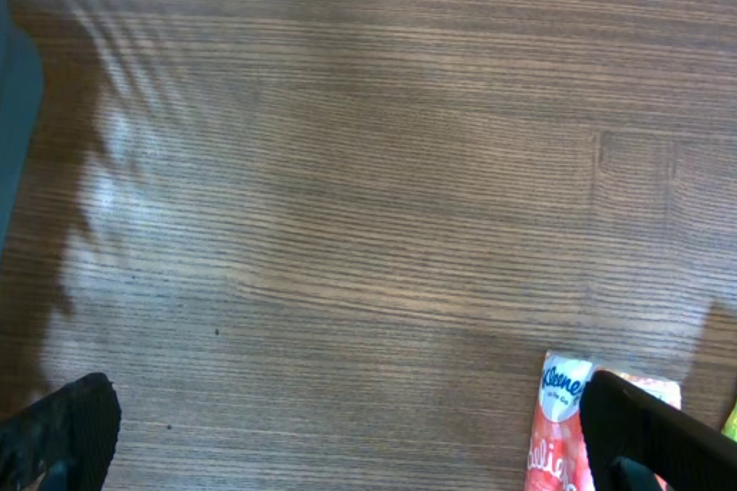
Measured only along the gripper's pointing direction, how far away from the fingertips is the small red packet at (557, 460)?
Answer: 4.9cm.
Operator question: how far should I jog the arm left/right and up/down to center on the small red packet at (557, 460)?
Answer: Right by 7.7cm, down by 8.1cm.
